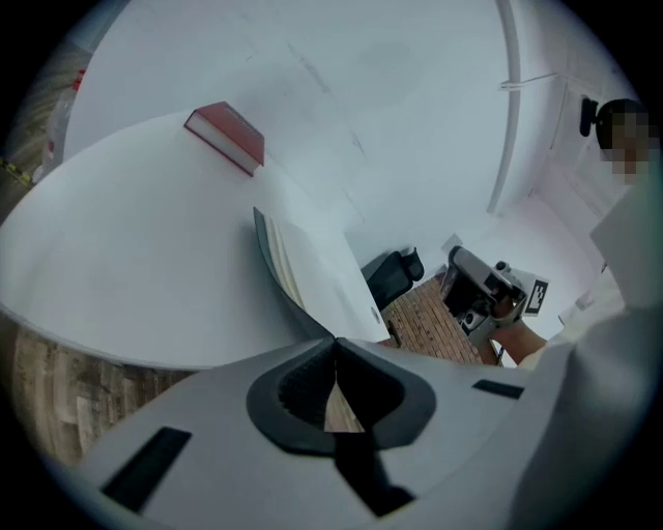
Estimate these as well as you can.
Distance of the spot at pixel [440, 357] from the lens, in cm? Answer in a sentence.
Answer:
The range from the camera to the spot at pixel [440, 357] is 123.8 cm.
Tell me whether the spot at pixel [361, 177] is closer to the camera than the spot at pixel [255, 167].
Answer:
No
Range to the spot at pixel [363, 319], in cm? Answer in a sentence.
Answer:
As far as I can tell, the spot at pixel [363, 319] is 41.5 cm from the camera.
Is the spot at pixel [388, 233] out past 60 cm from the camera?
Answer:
Yes
